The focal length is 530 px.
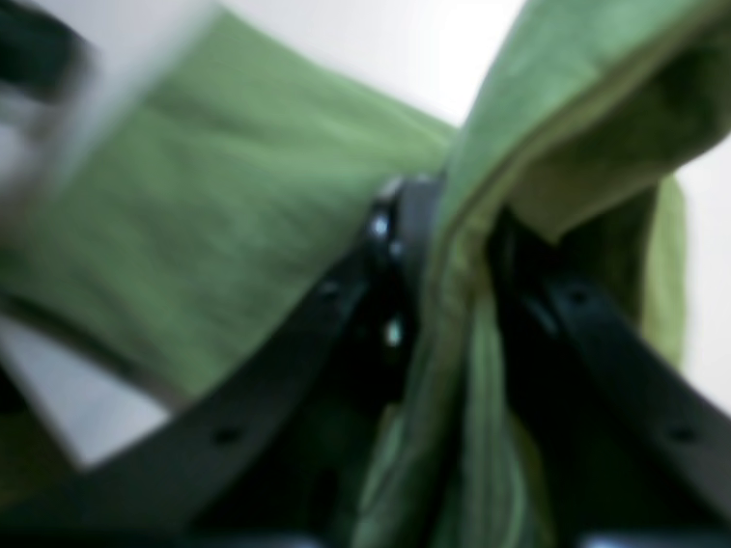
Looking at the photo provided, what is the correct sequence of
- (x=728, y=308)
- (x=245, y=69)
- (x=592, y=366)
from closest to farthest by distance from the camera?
(x=592, y=366), (x=728, y=308), (x=245, y=69)

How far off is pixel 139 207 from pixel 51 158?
0.056 meters

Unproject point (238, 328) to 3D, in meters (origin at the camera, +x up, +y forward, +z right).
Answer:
(-0.022, 0.231, -0.051)

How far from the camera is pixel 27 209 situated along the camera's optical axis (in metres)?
0.269

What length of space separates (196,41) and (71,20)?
0.071 metres

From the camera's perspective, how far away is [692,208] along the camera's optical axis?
202mm

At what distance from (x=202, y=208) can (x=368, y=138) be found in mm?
79

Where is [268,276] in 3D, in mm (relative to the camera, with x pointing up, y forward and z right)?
(-1, 233, -39)

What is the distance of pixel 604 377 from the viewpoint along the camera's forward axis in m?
0.063

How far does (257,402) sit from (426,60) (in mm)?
216

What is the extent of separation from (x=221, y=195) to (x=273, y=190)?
2.5 centimetres

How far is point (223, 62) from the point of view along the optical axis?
26.8 cm

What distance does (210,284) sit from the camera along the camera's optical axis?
0.238 meters

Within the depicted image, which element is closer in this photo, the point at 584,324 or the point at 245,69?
the point at 584,324

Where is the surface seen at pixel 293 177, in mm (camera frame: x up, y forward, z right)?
(43, 239, -30)

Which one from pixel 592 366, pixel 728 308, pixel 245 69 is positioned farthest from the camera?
pixel 245 69

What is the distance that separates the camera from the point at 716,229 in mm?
198

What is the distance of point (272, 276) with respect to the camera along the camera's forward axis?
0.233m

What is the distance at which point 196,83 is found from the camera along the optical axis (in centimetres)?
26.8

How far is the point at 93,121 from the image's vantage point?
0.276 m

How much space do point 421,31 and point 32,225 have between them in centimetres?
19.9

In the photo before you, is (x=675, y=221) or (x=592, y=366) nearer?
(x=592, y=366)

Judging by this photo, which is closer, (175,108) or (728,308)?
(728,308)
